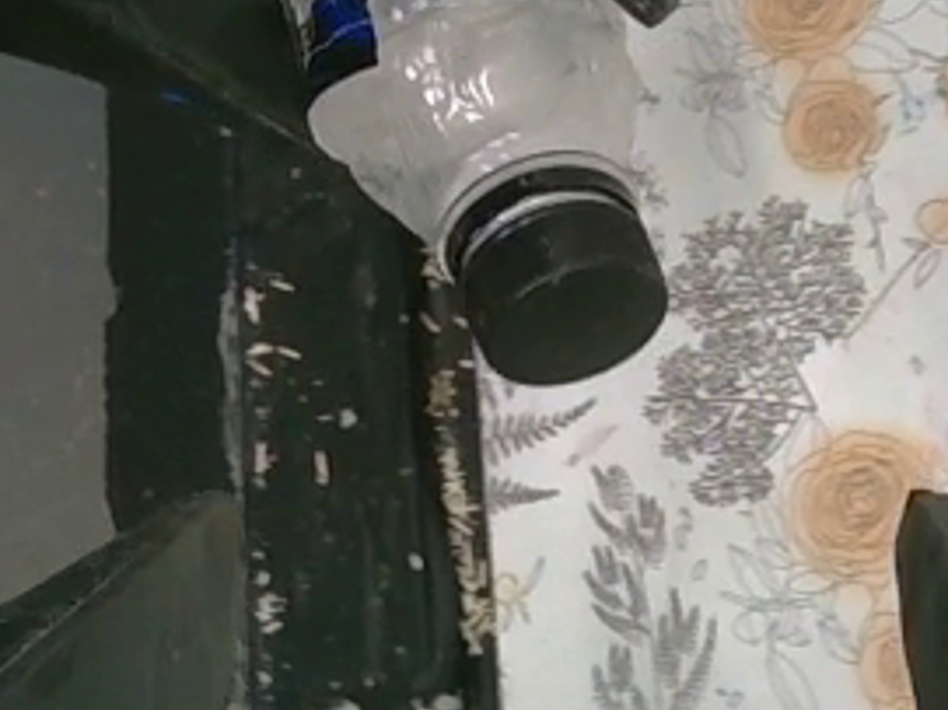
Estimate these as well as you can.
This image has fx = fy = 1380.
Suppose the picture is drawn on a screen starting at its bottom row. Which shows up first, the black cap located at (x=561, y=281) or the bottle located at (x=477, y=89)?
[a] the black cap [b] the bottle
[a]
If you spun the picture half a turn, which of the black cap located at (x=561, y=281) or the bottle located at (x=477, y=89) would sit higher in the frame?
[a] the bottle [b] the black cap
[b]
